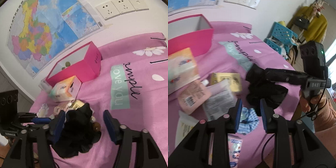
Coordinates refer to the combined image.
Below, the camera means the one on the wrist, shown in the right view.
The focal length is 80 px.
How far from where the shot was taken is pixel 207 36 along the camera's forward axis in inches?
6.75

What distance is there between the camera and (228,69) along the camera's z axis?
0.226 metres

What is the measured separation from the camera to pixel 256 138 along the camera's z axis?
0.149 meters

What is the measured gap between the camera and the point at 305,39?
0.757m

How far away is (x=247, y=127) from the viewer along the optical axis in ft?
0.452

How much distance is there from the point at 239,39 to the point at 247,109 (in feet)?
1.137

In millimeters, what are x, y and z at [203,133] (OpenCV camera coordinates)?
(-41, 42, 48)

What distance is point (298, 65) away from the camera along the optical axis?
1433 millimetres

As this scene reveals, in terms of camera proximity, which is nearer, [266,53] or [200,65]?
[200,65]

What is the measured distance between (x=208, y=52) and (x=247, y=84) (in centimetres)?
17.8

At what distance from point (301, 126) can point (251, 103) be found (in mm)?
136

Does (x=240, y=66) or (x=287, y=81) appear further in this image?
(x=240, y=66)

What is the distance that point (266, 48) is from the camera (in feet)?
1.305

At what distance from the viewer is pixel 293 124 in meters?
0.065

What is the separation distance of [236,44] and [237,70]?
0.468 ft

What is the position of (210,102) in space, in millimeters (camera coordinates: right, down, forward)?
(-80, 36, 135)

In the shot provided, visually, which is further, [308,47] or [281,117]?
[308,47]
